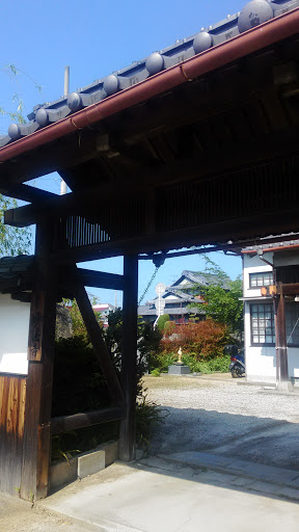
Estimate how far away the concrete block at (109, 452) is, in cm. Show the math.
Opposite edges: (104, 443), (112, 463)
True size ≈ 28.4 cm
Size in pixels = √((112 − 104)² + (463 − 443)²) = 22 px
Focal length ≈ 430 px
Distance = focal length × true size / size in pixels = 430 × 28.4 / 22 = 555.1 cm
